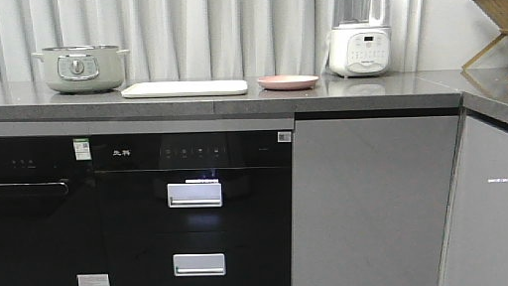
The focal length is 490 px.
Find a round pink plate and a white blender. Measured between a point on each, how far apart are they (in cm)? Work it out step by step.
Round pink plate: at (286, 81), depth ~ 149.2 cm
White blender: at (360, 33), depth ~ 170.0 cm
Offset in the image plane ~ 35.2 cm
Depth offset = 170.0 - 149.2 = 20.8 cm
Straight-line distance = sqrt(offset in the image plane**2 + depth offset**2) = sqrt(35.2**2 + 20.8**2) = 40.9 cm
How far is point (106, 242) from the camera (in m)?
1.556
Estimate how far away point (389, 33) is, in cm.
171.9
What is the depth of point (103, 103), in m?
1.385
